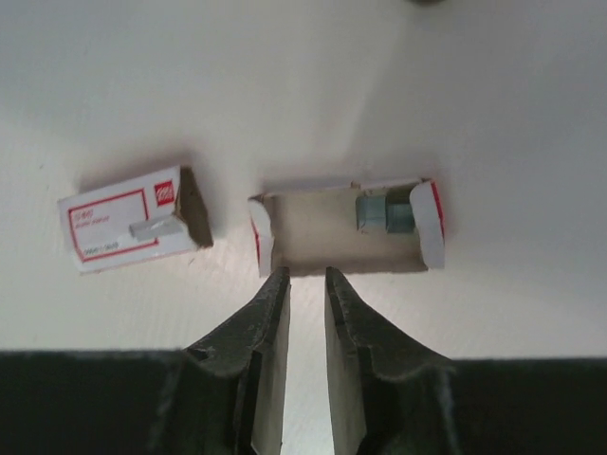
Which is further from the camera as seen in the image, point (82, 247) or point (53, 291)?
point (53, 291)

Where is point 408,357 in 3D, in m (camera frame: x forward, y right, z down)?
(0.071, 0.018, 0.023)

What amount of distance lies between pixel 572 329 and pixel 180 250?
0.572ft

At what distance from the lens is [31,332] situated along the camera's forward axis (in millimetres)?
239

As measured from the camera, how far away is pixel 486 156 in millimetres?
160

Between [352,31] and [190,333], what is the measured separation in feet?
0.537

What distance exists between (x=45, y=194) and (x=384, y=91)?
176 millimetres

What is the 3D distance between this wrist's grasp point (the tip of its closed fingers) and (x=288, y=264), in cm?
4.0

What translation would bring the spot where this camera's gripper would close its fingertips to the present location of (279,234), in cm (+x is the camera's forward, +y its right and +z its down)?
(3.6, -1.2, -1.4)

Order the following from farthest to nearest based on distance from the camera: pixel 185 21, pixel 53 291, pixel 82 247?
pixel 53 291, pixel 82 247, pixel 185 21

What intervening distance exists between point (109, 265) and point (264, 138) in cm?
9.6

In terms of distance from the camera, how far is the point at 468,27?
0.491 feet

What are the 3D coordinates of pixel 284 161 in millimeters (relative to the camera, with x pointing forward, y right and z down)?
(179, -8, -29)

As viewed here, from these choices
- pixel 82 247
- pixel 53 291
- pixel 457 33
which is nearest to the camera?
pixel 457 33

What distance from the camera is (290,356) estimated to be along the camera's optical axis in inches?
8.09

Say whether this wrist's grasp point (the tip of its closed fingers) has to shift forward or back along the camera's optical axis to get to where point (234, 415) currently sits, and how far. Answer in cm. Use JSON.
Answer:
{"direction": "back", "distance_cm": 9.9}

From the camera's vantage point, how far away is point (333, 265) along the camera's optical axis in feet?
0.606

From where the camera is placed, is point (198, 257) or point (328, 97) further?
point (198, 257)

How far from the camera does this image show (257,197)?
0.182 meters

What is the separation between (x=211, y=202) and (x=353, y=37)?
94 millimetres

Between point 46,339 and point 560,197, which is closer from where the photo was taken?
point 560,197

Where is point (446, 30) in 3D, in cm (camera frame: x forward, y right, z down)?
(15.1, 5.4, -7.4)

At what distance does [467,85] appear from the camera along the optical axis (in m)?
0.155

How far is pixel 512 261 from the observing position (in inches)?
6.65

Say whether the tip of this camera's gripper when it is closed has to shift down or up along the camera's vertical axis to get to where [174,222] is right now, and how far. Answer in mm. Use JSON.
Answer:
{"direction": "up", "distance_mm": 20}

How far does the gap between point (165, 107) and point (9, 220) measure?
0.372 ft

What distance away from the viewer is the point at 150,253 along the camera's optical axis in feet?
0.615
